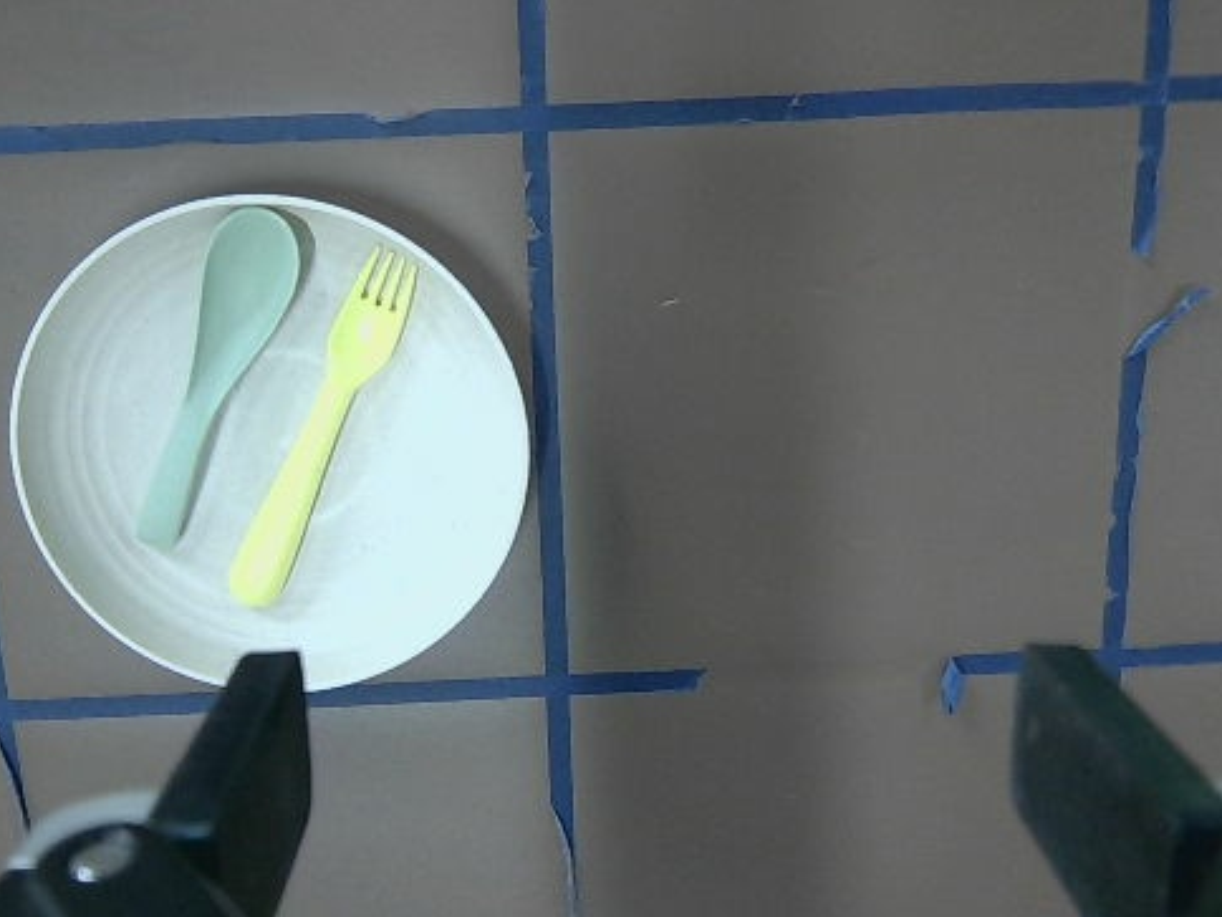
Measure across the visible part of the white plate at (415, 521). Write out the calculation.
Actual span ≈ 20.1 cm
Edge pixels: (10, 427), (527, 454)
Span in the image = √((527 - 10)² + (454 - 427)²) = 518 px
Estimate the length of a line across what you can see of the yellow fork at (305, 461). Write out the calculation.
Actual span ≈ 15.5 cm
Edge pixels: (241, 602), (400, 258)
Span in the image = √((400 - 241)² + (602 - 258)²) = 379 px
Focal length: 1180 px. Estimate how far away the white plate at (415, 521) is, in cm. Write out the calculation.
Depth = focal length · actual span / span in the image = 1180 · 20.1 / 518 = 45.8 cm
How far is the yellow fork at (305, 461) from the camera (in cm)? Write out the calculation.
Depth = focal length · actual span / span in the image = 1180 · 15.5 / 379 = 48.3 cm
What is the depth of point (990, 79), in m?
0.450
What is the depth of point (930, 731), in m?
0.514
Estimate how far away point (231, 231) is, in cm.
45.8
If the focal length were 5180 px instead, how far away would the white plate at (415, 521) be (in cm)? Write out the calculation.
Depth = focal length · actual span / span in the image = 5180 · 20.1 / 518 = 201.0 cm
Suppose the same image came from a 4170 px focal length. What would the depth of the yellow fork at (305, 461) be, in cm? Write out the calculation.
Depth = focal length · actual span / span in the image = 4170 · 15.5 / 379 = 170.5 cm
